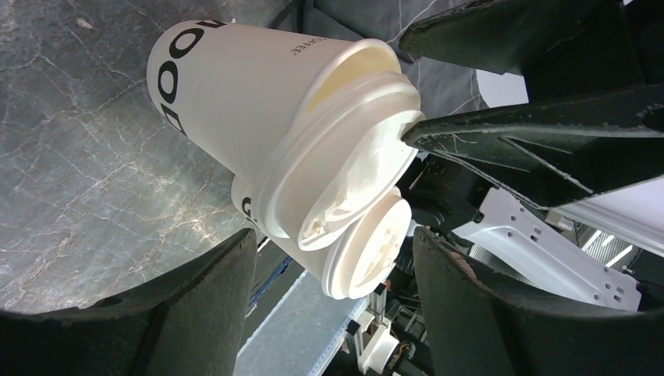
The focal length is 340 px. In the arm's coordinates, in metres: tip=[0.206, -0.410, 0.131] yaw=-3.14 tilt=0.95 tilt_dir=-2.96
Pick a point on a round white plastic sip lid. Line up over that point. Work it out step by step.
Round white plastic sip lid: pixel (362, 254)
Spot straight below the gripper: (170, 142)
Gap right in the picture ≈ 0.033 m
Gap up in the picture ≈ -0.054 m
Picture right, in the arm's axes = (cos(yaw), sin(yaw)) = (cos(-3.14), sin(-3.14)) = (-1.000, -0.002)
Picture up, in the arm's axes = (-sin(yaw), cos(yaw)) = (0.002, -1.000)
Move = gap right × picture right + gap up × picture up = 0.033 × (-1.000, -0.002) + (-0.054) × (0.002, -1.000) = (-0.033, 0.054) m
New position = tip + move = (0.206, -0.410) + (-0.033, 0.054) = (0.173, -0.356) m
Length of the move = √((-0.033)² + 0.054²) = 0.063 m
Lined up before the move (within 0.02 m)? 0.063 ≥ 0.02, so no
